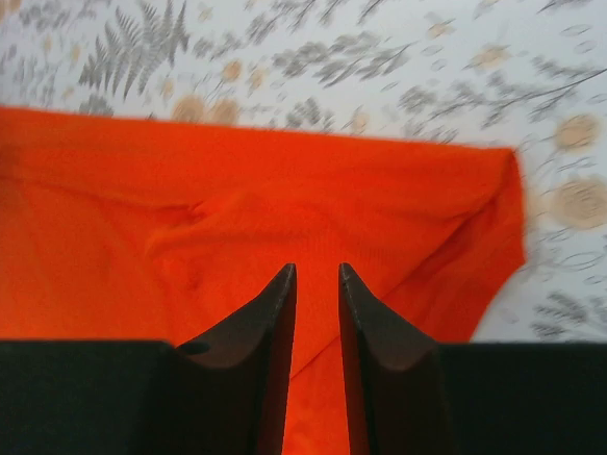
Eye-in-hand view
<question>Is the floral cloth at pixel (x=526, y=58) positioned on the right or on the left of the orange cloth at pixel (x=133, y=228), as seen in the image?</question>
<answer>right</answer>
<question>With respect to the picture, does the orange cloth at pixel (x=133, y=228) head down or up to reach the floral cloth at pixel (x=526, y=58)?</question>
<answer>up</answer>
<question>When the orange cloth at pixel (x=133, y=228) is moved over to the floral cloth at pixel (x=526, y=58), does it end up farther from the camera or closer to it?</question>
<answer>closer</answer>
